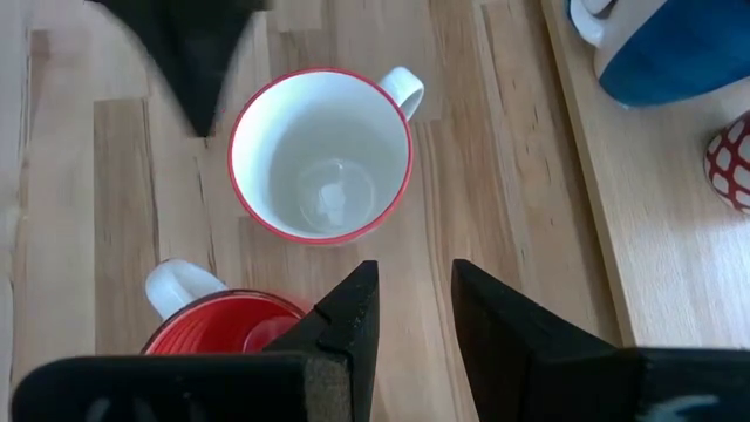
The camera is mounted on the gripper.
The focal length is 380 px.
Q1. To center the handle located at (178, 281) on the gripper's axis, what sideways and vertical motion is required in m? Answer in JSON. Positive means right and up.
A1. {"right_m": -0.107, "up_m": -0.038}

Q2. What direction, left or right, puts the gripper in line with the blue mug located at (670, 42)? Answer in JSON.
A2. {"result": "right"}

Q3. How far should I advance the hand so its fingertips are level with the handle located at (178, 281) in m? Answer in JSON.
A3. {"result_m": 0.060}

Q4. Given the gripper's current pointing direction, how far ahead of the fingertips is the red mug located at (209, 329) in m? Answer in JSON.
A4. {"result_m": 0.067}

Q5. The red mug located at (209, 329) sits on which side of the fingers, left or right? Answer in JSON.
A5. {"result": "left"}

Q6. How deep is the blue mug located at (670, 42) relative to the fingertips, in the gripper's pointing direction in m? Answer in JSON.
A6. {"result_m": 0.109}

Q7. How much up or down, in tool terms, separates the jaws' aim from the red mug located at (209, 329) in m? Answer in JSON. Use signs: + is up.
A7. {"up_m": -0.071}

Q8. up/down in my cam frame to face the blue mug located at (670, 42)
Answer in JSON.
A8. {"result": "up"}

